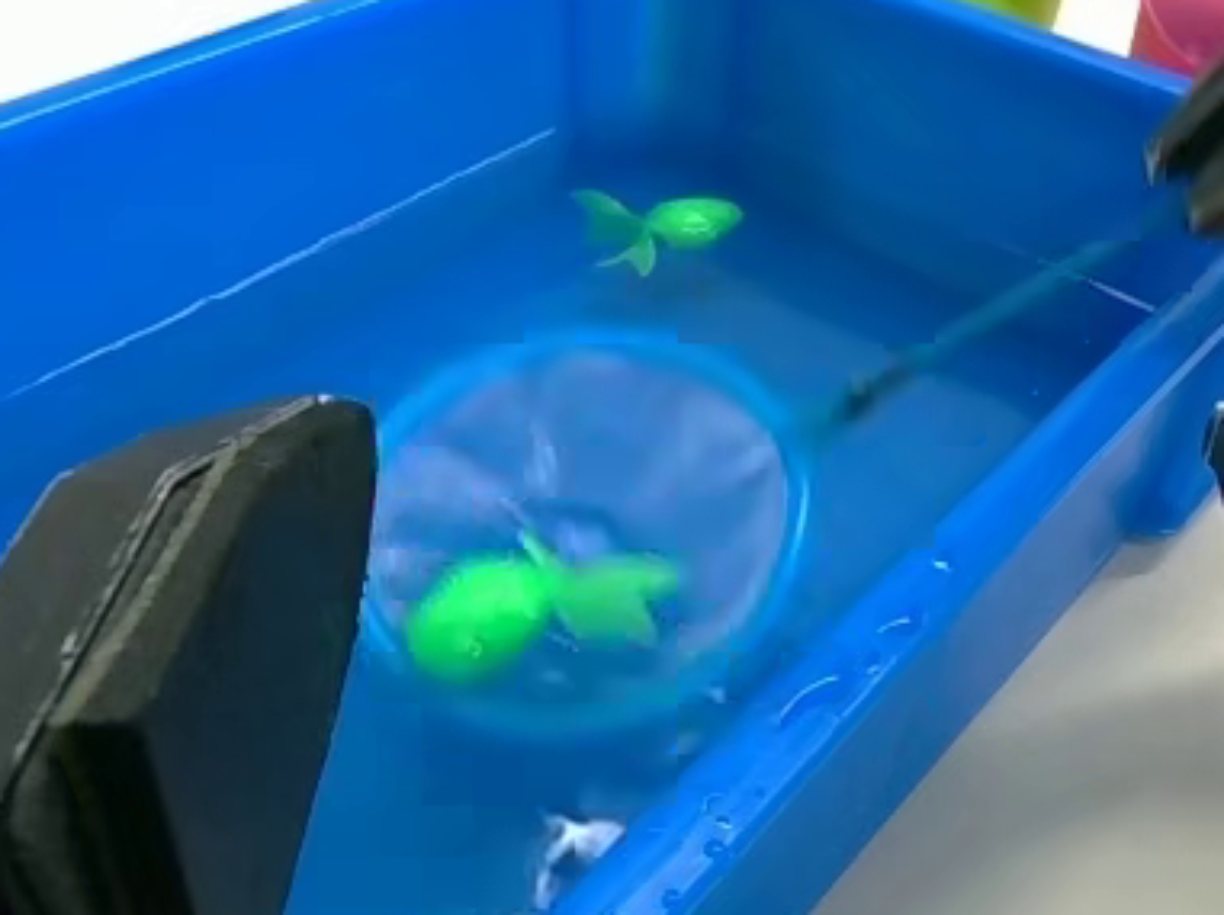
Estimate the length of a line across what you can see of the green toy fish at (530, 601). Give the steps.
Physical span ≈ 4.6 cm
Endpoints: (402, 629), (675, 570)
Span in pixels = √((675 − 402)² + (629 − 570)²) = 279 px
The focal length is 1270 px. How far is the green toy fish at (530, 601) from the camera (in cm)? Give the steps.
Depth = focal length × physical span ÷ span in pixels = 1270 × 4.6 ÷ 279 = 20.9 cm
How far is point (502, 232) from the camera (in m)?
0.322
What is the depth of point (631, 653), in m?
0.207
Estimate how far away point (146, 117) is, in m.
0.240
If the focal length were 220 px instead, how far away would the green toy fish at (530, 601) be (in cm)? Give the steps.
Depth = focal length × physical span ÷ span in pixels = 220 × 4.6 ÷ 279 = 3.6 cm
